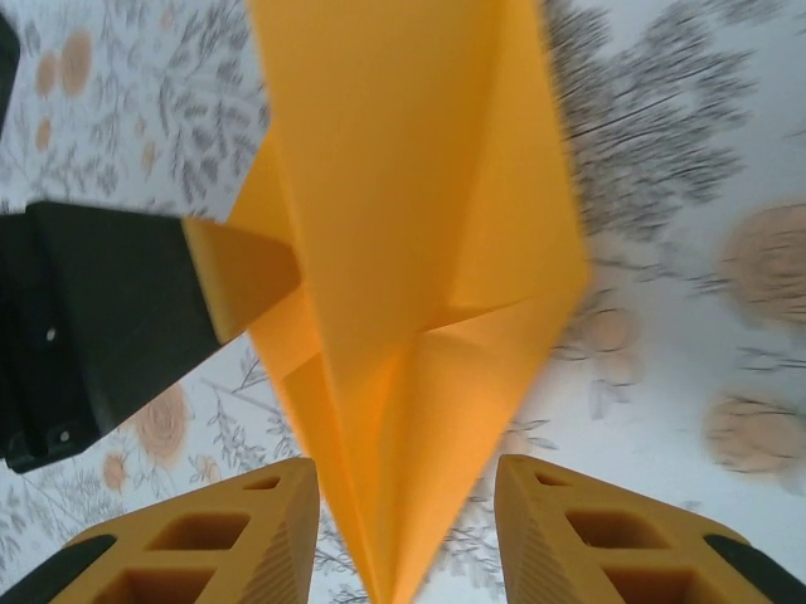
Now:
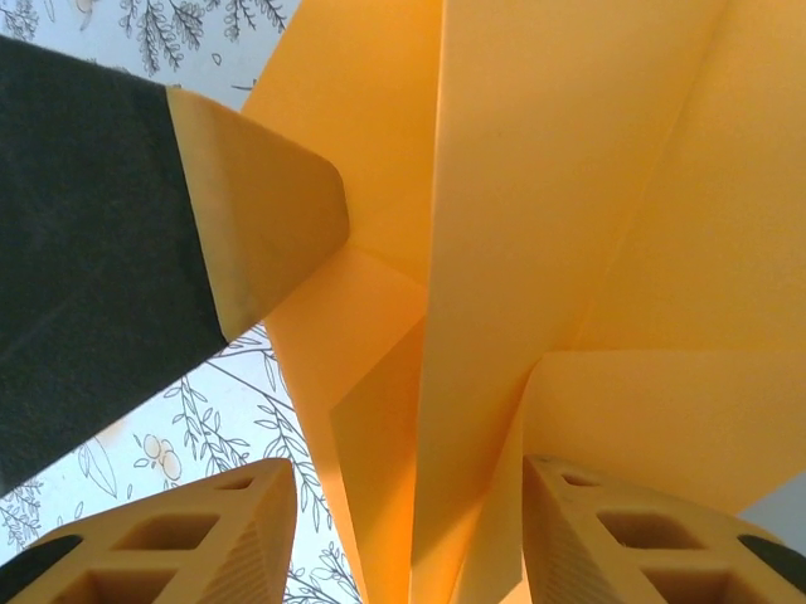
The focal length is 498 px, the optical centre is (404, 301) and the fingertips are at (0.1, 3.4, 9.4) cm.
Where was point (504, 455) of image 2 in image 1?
[412, 425]
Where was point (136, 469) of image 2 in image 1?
[191, 484]
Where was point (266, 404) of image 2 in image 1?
[273, 417]
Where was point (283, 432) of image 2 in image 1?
[285, 435]
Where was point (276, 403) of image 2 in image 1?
[279, 414]
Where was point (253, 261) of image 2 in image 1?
[233, 303]
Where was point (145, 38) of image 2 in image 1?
[184, 181]
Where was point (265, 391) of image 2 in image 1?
[271, 407]
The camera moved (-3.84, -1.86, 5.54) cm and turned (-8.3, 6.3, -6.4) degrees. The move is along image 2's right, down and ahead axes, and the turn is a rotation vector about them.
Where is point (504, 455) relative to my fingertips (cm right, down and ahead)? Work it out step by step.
Same point in image 1: (412, 425)
Lens distortion: small
Without the rotation = (412, 425) rotated by (8.3, -6.3, 6.4) degrees = (348, 348)
Parallax in x = 348 − 504 = -156 px
Pixels from centre = 348 − 404 = -56 px
Depth = (focal length × move right − pixels from centre × move ahead) / parallax = (498 × (-3.84) − (-56) × 5.54) / (-156) = (-1912.32 − (-310.24)) / (-156) = -1602.08 / (-156) = 10.3 cm
Right of the camera = (x − centre x) × depth / focal length = (504 − 404) × 10.3 / 498 = 2.1 cm
Down from the camera = (y − centre y) × depth / focal length = (455 − 301) × 10.3 / 498 = 3.2 cm
From the fingertips = (right, down, depth) − fingertips = (2.1, 3.2, 10.3) − (0.1, 3.4, 9.4) = (2.0, -0.2, 0.9) cm
Between the fingers? maybe
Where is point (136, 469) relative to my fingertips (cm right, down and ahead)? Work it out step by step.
Same point in image 1: (191, 484)
Lens distortion: small
Without the rotation = (191, 484) rotated by (8.3, -6.3, 6.4) degrees = (117, 386)
Parallax in y = 386 − 469 = -83 px
Pixels from centre = 386 − 301 = 85 px
Depth = (focal length × move down − pixels from centre × move ahead) / parallax = (498 × (-1.86) − 85 × 5.54) / (-83) = (-926.28 − 470.9) / (-83) = -1397.18 / (-83) = 16.8 cm
Right of the camera = (x − centre x) × depth / focal length = (136 − 404) × 16.8 / 498 = -9.0 cm
Down from the camera = (y − centre y) × depth / focal length = (469 − 301) × 16.8 / 498 = 5.7 cm
From the fingertips = (right, down, depth) − fingertips = (-9.0, 5.7, 16.8) − (0.1, 3.4, 9.4) = (-9.1, 2.3, 7.4) cm
Between the fingers? no
